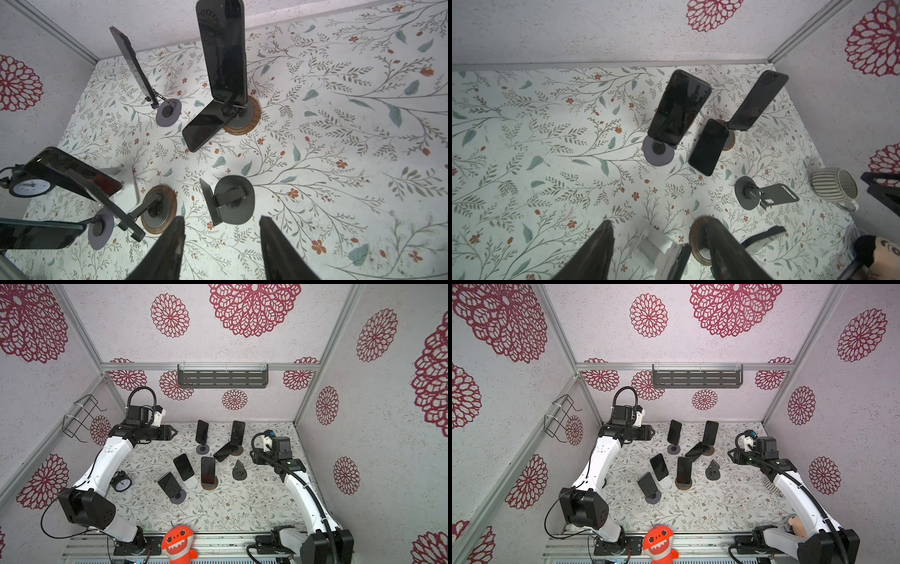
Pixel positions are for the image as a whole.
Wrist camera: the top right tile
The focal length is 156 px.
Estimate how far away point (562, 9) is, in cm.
31.1
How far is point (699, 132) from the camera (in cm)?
45.5
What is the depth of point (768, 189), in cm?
36.4
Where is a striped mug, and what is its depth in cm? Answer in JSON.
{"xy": [830, 187], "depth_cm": 47.9}
